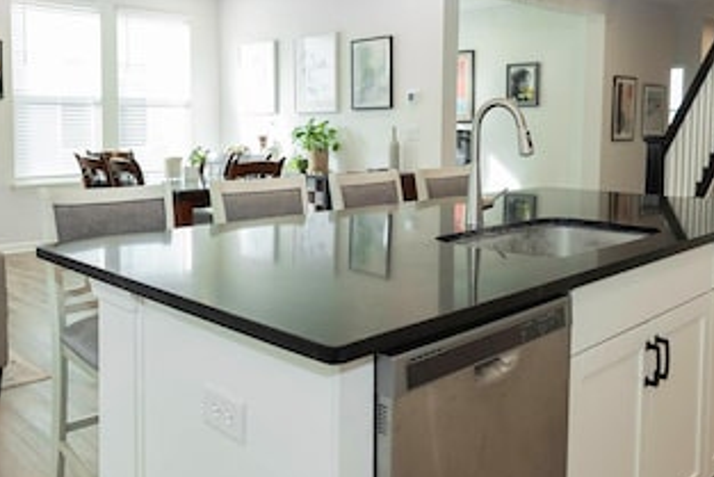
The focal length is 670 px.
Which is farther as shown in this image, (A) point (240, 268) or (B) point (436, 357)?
(A) point (240, 268)

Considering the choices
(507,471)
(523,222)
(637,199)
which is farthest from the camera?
(637,199)

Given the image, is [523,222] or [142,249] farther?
[523,222]

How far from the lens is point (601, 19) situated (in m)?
7.60

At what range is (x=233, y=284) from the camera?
1329 millimetres

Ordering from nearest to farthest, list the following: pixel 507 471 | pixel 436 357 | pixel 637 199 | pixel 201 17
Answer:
pixel 436 357 → pixel 507 471 → pixel 637 199 → pixel 201 17

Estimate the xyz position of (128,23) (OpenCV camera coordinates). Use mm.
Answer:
(-2496, -2341, 6867)

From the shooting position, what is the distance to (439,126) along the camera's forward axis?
585 centimetres

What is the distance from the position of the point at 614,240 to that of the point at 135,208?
1.54 metres

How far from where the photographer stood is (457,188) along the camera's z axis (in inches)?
142

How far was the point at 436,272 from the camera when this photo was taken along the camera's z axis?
1.48m

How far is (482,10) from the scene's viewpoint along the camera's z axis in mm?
8269

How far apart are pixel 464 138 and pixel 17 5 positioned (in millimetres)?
5518

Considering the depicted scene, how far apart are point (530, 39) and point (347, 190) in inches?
233

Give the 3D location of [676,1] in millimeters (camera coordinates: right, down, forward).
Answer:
(4075, -3090, 8780)

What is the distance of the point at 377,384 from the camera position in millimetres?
1099

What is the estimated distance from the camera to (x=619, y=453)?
5.81 feet

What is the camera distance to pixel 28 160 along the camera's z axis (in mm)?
6287

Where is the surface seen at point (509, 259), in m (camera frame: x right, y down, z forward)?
(0.36, 0.04, 1.65)

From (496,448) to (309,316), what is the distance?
462 millimetres

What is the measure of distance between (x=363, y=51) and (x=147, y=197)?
14.5ft

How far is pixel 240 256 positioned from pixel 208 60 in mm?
6581
